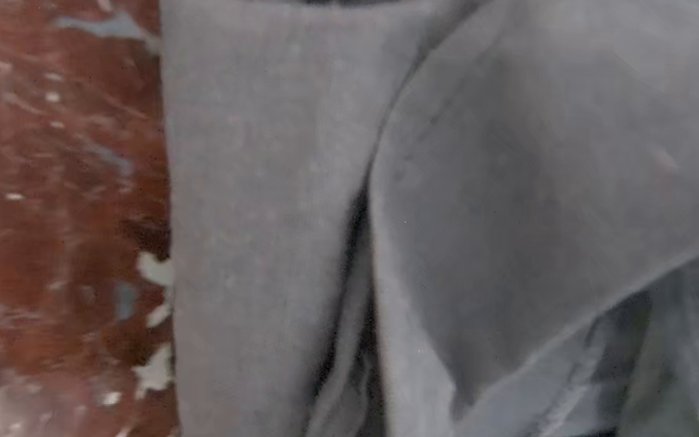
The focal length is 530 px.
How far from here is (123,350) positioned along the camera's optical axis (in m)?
0.12

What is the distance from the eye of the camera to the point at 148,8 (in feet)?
0.34

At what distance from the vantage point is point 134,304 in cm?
11.6

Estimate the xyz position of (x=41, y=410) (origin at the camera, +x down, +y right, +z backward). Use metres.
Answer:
(0.040, -0.069, -0.106)

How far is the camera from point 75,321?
4.23 inches

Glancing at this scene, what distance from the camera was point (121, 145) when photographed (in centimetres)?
10.7

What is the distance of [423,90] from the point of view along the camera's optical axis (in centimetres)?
8.2

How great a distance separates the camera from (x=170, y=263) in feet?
0.39

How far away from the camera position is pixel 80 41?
0.10 m

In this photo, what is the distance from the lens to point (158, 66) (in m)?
0.11
